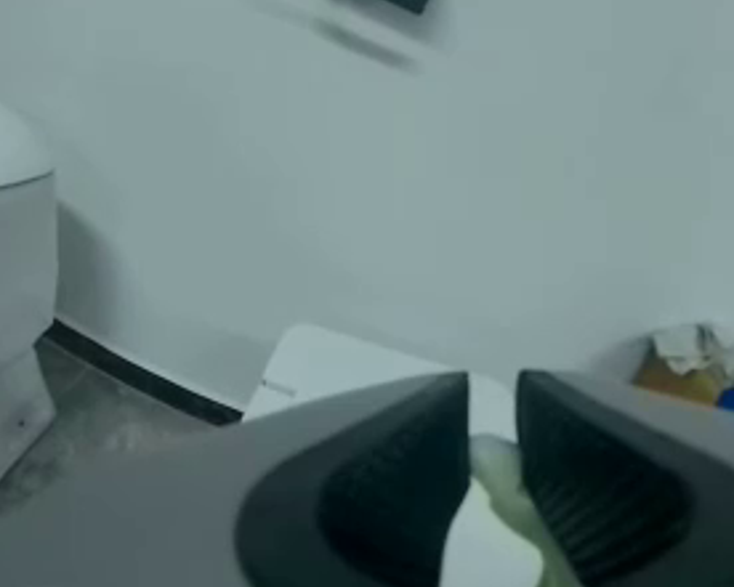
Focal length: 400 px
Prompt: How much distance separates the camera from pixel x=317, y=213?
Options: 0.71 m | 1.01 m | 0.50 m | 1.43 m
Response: 0.71 m

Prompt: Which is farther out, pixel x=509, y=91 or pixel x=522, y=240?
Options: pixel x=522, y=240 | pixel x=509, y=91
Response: pixel x=522, y=240

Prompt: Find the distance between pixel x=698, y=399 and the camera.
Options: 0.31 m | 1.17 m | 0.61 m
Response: 0.61 m

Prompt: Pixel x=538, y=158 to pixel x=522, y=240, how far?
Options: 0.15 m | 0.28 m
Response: 0.15 m

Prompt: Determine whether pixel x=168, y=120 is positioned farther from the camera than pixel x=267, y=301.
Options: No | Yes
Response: No

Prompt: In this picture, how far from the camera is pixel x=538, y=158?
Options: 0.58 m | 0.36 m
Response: 0.58 m

